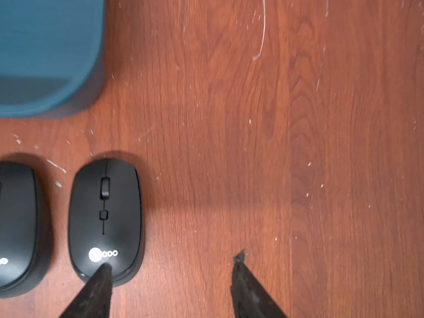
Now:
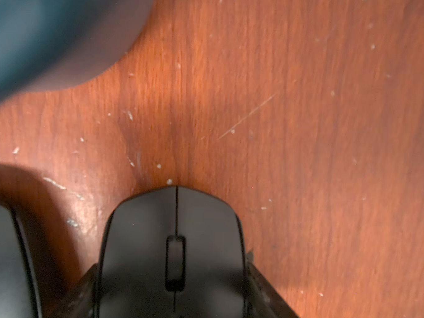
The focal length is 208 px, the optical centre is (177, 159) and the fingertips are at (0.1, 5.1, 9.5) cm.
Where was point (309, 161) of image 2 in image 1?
[177, 154]
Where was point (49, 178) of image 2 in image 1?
[50, 161]
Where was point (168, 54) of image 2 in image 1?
[109, 106]
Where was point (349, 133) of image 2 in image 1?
[194, 141]
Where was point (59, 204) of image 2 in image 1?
[53, 174]
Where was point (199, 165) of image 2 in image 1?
[123, 155]
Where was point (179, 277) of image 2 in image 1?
[106, 194]
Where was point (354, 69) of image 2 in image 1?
[191, 114]
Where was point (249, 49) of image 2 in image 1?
[144, 106]
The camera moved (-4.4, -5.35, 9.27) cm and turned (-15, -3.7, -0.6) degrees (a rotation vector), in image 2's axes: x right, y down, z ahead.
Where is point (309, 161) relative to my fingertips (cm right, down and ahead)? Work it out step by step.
In image 1: (177, 154)
Lens distortion: small
Without the rotation = (177, 154) rotated by (15, 3.7, 0.6) degrees = (191, 98)
Parallax in x = 191 - 309 = -118 px
Pixels from centre = 191 - 177 = 14 px
Depth = (focal length × move right - pixels from centre × move ahead) / parallax = (208 × (-4.4) - 14 × 9.27) / (-118) = (-915.2 - 129.78) / (-118) = -1044.98 / (-118) = 8.9 cm
Right of the camera = (x - centre x) × depth / focal length = (309 - 177) × 8.9 / 208 = 5.6 cm
Down from the camera = (y - centre y) × depth / focal length = (161 - 159) × 8.9 / 208 = 0.1 cm
From the fingertips = (right, down, depth) - fingertips = (5.6, 0.1, 8.9) - (0.1, 5.1, 9.5) = (5.5, -5.0, -0.6) cm
Between the fingers? no
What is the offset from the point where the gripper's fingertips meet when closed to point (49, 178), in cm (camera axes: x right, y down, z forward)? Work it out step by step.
In image 1: (50, 161)
Lens distortion: small
Without the rotation = (50, 161) rotated by (15, 3.7, 0.6) degrees = (64, 105)
Parallax in y = 105 - 178 = -73 px
Pixels from centre = 105 - 159 = -54 px
Depth = (focal length × move down - pixels from centre × move ahead) / parallax = (208 × (-5.35) - (-54) × 9.27) / (-73) = (-1112.8 - (-500.58)) / (-73) = -612.22 / (-73) = 8.4 cm
Right of the camera = (x - centre x) × depth / focal length = (49 - 177) × 8.4 / 208 = -5.2 cm
Down from the camera = (y - centre y) × depth / focal length = (178 - 159) × 8.4 / 208 = 0.8 cm
From the fingertips = (right, down, depth) - fingertips = (-5.2, 0.8, 8.4) - (0.1, 5.1, 9.5) = (-5.3, -4.3, -1.1) cm
Between the fingers? no
